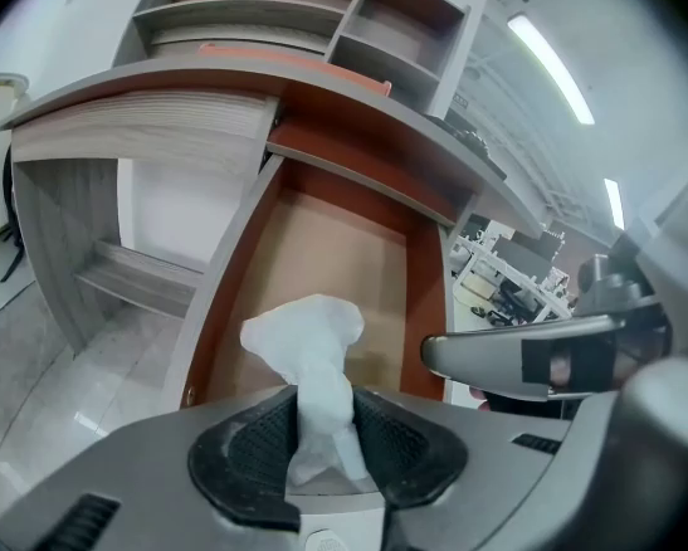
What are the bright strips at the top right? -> Ceiling lights
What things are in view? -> Desk, drawer, shelves, white crumpled item, grippers, ceiling lights, tiled floor
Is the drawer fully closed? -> No, the drawer is open.
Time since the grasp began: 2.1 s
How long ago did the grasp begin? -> The grasp began 2.1 s ago.
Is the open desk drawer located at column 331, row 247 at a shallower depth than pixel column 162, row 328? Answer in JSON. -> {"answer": true}
